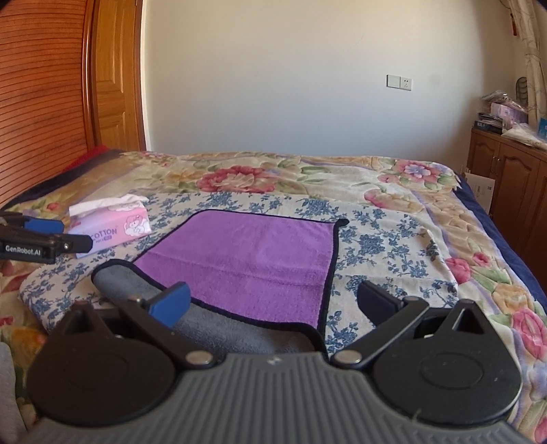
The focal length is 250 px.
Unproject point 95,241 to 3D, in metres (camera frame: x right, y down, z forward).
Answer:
(-0.309, 0.030, 0.354)

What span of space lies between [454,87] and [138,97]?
2.324 meters

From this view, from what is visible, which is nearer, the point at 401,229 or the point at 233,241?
the point at 233,241

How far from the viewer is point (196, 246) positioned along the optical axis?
386mm

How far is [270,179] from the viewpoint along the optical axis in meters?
0.761

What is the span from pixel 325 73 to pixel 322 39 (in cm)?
24.4

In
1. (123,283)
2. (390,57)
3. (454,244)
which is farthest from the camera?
(390,57)

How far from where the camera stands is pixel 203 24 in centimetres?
134.6

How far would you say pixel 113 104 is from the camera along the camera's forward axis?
1404mm

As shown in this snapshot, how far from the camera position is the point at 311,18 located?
1.213 meters

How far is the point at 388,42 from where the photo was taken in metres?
1.175

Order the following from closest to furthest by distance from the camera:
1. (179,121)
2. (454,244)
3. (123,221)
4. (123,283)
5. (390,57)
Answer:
(123,283) → (123,221) → (454,244) → (390,57) → (179,121)

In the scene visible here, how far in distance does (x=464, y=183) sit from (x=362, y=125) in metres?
0.910

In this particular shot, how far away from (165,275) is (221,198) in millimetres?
293

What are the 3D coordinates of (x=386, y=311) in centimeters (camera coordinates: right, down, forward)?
(4.7, 3.7, 9.5)

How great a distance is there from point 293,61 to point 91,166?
1.323 m

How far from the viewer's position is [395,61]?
122.4cm

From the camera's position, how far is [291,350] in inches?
7.76

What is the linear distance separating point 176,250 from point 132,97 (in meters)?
1.854

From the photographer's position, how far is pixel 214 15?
1.300m

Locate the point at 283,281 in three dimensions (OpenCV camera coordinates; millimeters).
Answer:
(10, 72, 310)

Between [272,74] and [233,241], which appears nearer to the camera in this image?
[233,241]

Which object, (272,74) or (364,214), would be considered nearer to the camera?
(364,214)
